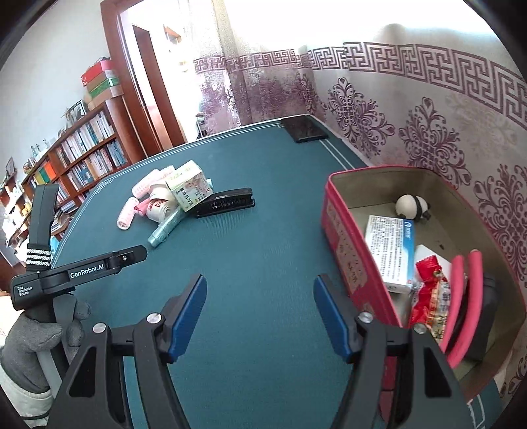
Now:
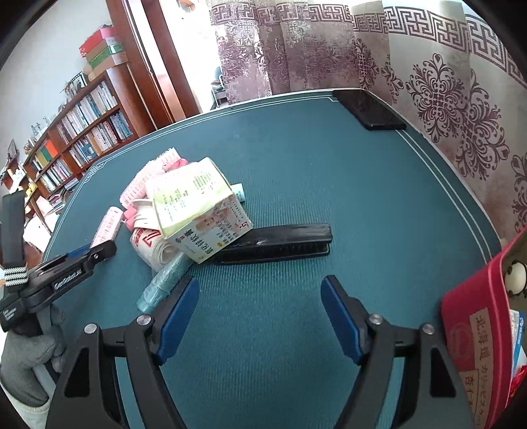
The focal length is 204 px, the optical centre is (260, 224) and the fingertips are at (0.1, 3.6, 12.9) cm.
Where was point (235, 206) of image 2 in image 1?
[202, 178]
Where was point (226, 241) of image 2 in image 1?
[199, 198]
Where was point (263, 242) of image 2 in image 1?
[217, 198]
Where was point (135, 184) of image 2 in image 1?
[143, 187]
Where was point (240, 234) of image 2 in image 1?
[207, 196]
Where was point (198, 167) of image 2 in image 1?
[186, 164]
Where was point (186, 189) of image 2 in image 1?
[180, 175]
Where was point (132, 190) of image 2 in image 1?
[141, 189]
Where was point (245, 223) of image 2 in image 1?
[209, 189]
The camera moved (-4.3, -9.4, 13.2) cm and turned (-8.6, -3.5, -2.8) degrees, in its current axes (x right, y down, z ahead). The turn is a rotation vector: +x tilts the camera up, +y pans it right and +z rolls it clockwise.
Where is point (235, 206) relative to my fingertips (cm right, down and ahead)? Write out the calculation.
Same point in image 1: (202, 178)
Lens distortion: too large to triangulate
Depth by eye ~ 12.3 cm
Right of the camera = (x - centre x) * depth / focal length = (235 - 260) * 12.3 / 204 = -1.5 cm
Down from the camera = (y - centre y) * depth / focal length = (206 - 224) * 12.3 / 204 = -1.1 cm
From the fingertips = (right, down, depth) - fingertips = (-1.5, -1.1, 12.3) - (0.1, 3.6, 12.9) = (-1.6, -4.7, -0.6) cm
Would the fingertips close on that exact spot? no
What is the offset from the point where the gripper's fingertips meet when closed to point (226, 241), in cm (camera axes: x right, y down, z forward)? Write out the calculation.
Same point in image 1: (199, 198)
Lens distortion: small
With the camera's turn undone = (199, 198) rotated by (8.6, 3.5, 2.8) degrees = (213, 164)
Disparity in y = 164 - 241 = -77 px
Pixels from centre = 164 - 224 = -60 px
Depth = (focal length * move down - pixels from centre * move ahead) / disparity = (204 * (-9.4) - (-60) * 13.2) / (-77) = (-1917.6 - (-792)) / (-77) = -1125.6 / (-77) = 14.6 cm
Right of the camera = (x - centre x) * depth / focal length = (226 - 260) * 14.6 / 204 = -2.4 cm
Down from the camera = (y - centre y) * depth / focal length = (241 - 224) * 14.6 / 204 = 1.2 cm
From the fingertips = (right, down, depth) - fingertips = (-2.4, 1.2, 14.6) - (0.1, 3.6, 12.9) = (-2.5, -2.4, 1.7) cm
Would the fingertips close on that exact spot? no
